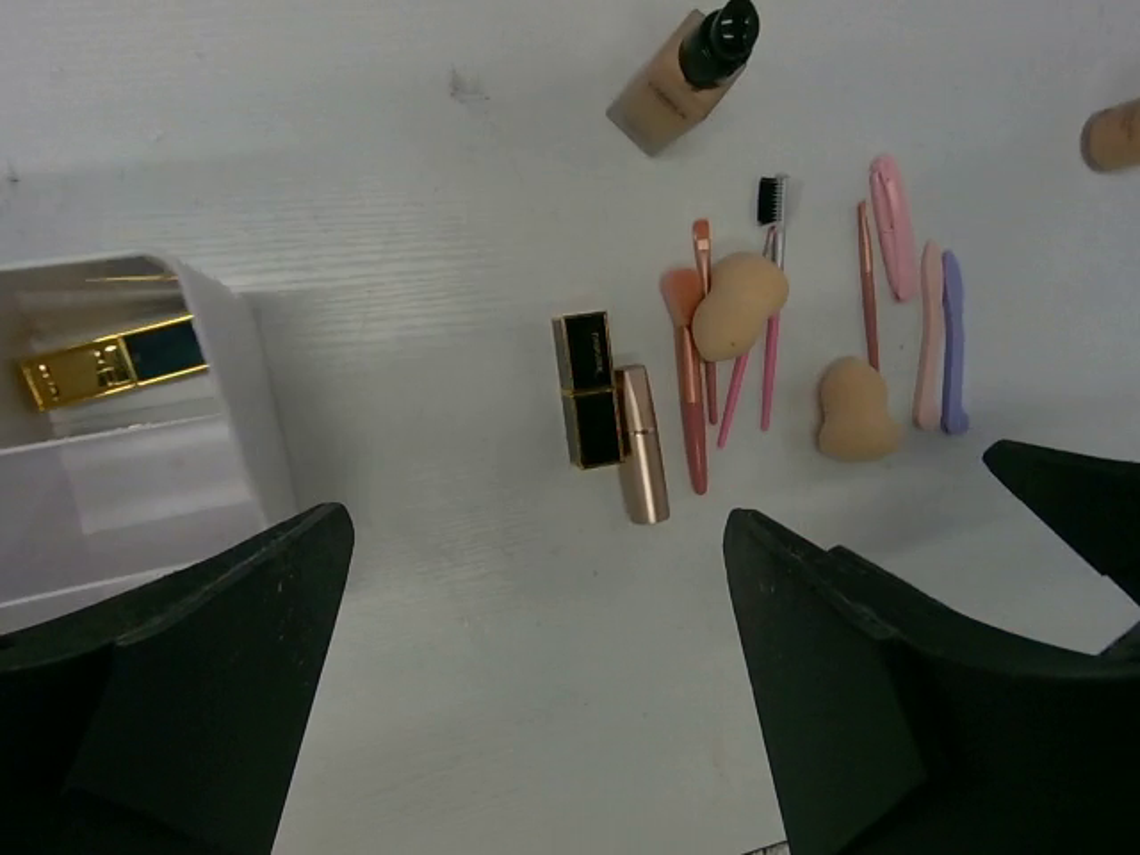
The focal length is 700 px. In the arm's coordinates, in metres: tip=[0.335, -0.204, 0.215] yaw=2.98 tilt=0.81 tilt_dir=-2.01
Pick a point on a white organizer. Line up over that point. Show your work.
White organizer: pixel (129, 488)
Where the gripper would land: (443, 428)
Gap right in the picture ≈ -0.139 m
Gap up in the picture ≈ -0.023 m
Picture right, in the arm's axes = (cos(yaw), sin(yaw)) = (cos(2.98), sin(2.98)) = (-0.987, 0.161)
Picture up, in the arm's axes = (-sin(yaw), cos(yaw)) = (-0.161, -0.987)
Move = gap right · picture right + gap up · picture up = -0.139 · (-0.987, 0.161) + (-0.023) · (-0.161, -0.987) = (0.141, 0.000) m
New position = tip + move = (0.335, -0.204) + (0.141, 0.000) = (0.476, -0.204) m
Distance to move = √(0.141² + 0.000²) = 0.141 m
Lined up before moving (within 0.02 m)? 0.141 ≥ 0.02, so no
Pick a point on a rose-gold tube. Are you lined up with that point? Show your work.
Rose-gold tube: pixel (643, 471)
Where the gripper would land: (443, 428)
Gap right in the picture ≈ 0.096 m
Gap up in the picture ≈ -0.021 m
Picture right, in the arm's axes = (cos(yaw), sin(yaw)) = (cos(2.98), sin(2.98)) = (-0.987, 0.161)
Picture up, in the arm's axes = (-sin(yaw), cos(yaw)) = (-0.161, -0.987)
Move = gap right · picture right + gap up · picture up = 0.096 · (-0.987, 0.161) + (-0.021) · (-0.161, -0.987) = (-0.091, 0.036) m
New position = tip + move = (0.335, -0.204) + (-0.091, 0.036) = (0.244, -0.168) m
Distance to move = √((-0.091)² + 0.036²) = 0.098 m
Lined up (within 0.02 m)? 0.098 ≥ 0.02, so no
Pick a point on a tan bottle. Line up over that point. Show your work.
Tan bottle: pixel (1110, 141)
Where the gripper would land: (443, 428)
Gap right in the picture ≈ 0.368 m
Gap up in the picture ≈ 0.155 m
Picture right, in the arm's axes = (cos(yaw), sin(yaw)) = (cos(2.98), sin(2.98)) = (-0.987, 0.161)
Picture up, in the arm's axes = (-sin(yaw), cos(yaw)) = (-0.161, -0.987)
Move = gap right · picture right + gap up · picture up = 0.368 · (-0.987, 0.161) + 0.155 · (-0.161, -0.987) = (-0.388, -0.094) m
New position = tip + move = (0.335, -0.204) + (-0.388, -0.094) = (-0.053, -0.298) m
Distance to move = √((-0.388)² + (-0.094)²) = 0.399 m
Lined up before moving (within 0.02 m)? 0.399 ≥ 0.02, so no
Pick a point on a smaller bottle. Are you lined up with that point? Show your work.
Smaller bottle: pixel (695, 70)
Where the gripper would land: (443, 428)
Gap right in the picture ≈ 0.089 m
Gap up in the picture ≈ 0.144 m
Picture right, in the arm's axes = (cos(yaw), sin(yaw)) = (cos(2.98), sin(2.98)) = (-0.987, 0.161)
Picture up, in the arm's axes = (-sin(yaw), cos(yaw)) = (-0.161, -0.987)
Move = gap right · picture right + gap up · picture up = 0.089 · (-0.987, 0.161) + 0.144 · (-0.161, -0.987) = (-0.111, -0.128) m
New position = tip + move = (0.335, -0.204) + (-0.111, -0.128) = (0.224, -0.332) m
Distance to move = √((-0.111)² + (-0.128)²) = 0.169 m
Lined up (within 0.02 m)? 0.169 ≥ 0.02, so no
